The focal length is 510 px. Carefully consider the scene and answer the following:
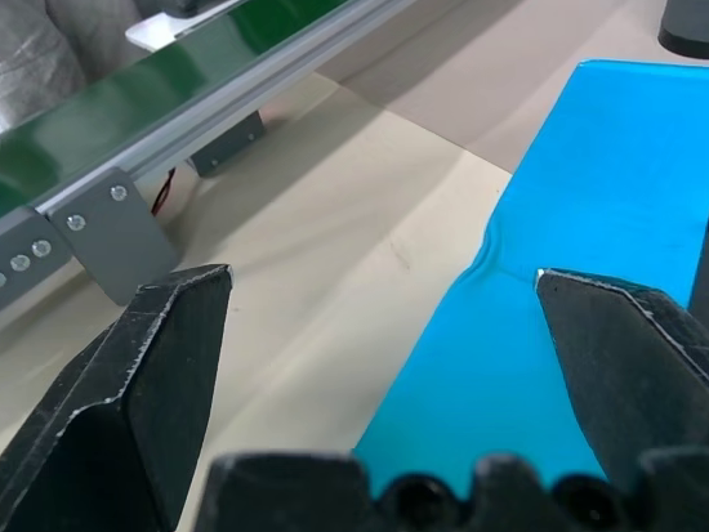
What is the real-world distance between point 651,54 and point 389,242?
0.23 metres

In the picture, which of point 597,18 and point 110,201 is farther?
point 597,18

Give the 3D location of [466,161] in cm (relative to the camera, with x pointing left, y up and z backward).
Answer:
(-6.5, 6.0, -29.5)

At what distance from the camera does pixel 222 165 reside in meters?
0.34

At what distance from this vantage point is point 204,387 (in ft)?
0.27

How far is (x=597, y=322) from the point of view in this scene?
0.08m

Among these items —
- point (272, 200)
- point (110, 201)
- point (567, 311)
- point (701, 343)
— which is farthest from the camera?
point (272, 200)

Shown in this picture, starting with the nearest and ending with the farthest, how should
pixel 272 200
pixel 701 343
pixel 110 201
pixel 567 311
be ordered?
pixel 701 343 < pixel 567 311 < pixel 110 201 < pixel 272 200

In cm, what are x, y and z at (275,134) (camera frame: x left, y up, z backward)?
(5.6, 9.3, -35.9)

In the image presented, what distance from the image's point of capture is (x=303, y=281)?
256 millimetres

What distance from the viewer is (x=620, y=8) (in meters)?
0.38

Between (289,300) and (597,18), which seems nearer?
(289,300)

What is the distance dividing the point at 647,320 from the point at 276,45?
0.27 m

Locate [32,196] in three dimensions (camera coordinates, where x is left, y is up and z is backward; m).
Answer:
(0.146, 0.032, -0.227)

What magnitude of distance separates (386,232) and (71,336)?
0.17 metres

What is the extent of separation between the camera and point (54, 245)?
0.731 ft

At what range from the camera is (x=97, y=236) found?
9.28 inches

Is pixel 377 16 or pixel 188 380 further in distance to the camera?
pixel 377 16

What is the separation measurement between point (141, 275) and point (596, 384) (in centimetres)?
23.1

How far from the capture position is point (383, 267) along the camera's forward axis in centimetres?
25.1

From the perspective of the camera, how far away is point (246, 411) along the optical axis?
20.9 cm

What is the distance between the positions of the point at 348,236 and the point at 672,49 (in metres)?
0.25

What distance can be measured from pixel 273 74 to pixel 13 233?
0.515 ft
